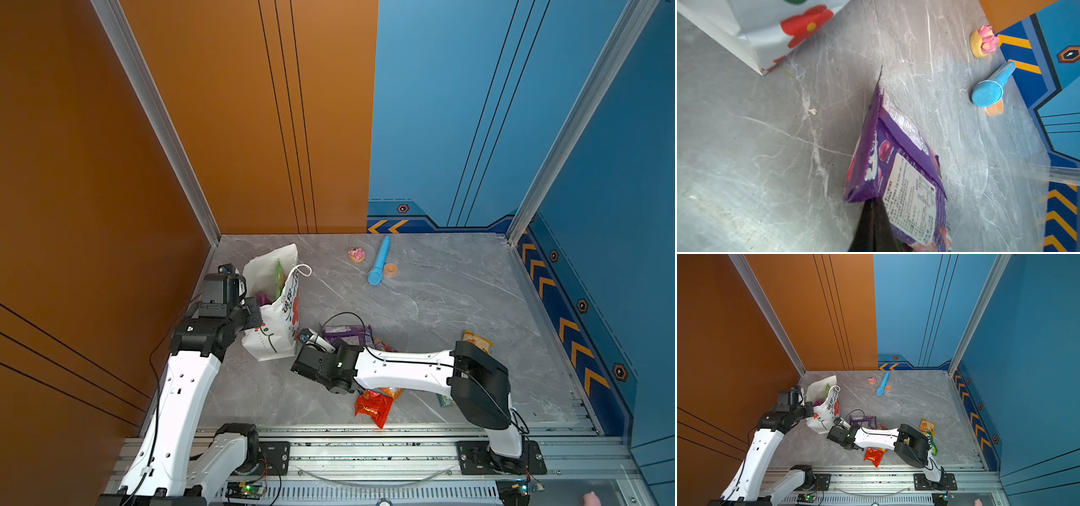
the surface at (1012, 113) depth value: 0.411 meters
the surface at (982, 53) depth value: 0.324 meters
the surface at (708, 148) depth value: 0.112 meters
the surface at (759, 63) depth value: 0.112 meters
the surface at (973, 54) depth value: 0.333 meters
the surface at (743, 150) depth value: 0.122 meters
Euclidean distance the surface at (759, 63) to the surface at (982, 53): 0.415 meters
depth of the surface at (888, 43): 0.211 meters
